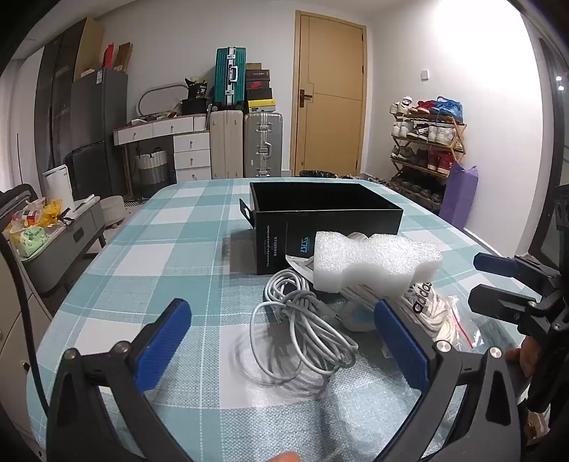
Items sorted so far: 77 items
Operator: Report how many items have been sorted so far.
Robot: So far, 77 items have been sorted.
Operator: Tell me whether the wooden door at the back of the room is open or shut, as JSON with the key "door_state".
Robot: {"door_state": "shut"}
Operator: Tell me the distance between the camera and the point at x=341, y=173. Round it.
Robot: Around 262cm.
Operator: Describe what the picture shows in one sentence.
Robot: Black robotic gripper fingers with blue pads reach over a checked cloth holding a black box, a coiled pale cable and a rounded white object, in a room with suitcases, drawers and a shoe rack.
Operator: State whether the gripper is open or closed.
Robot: The gripper is open.
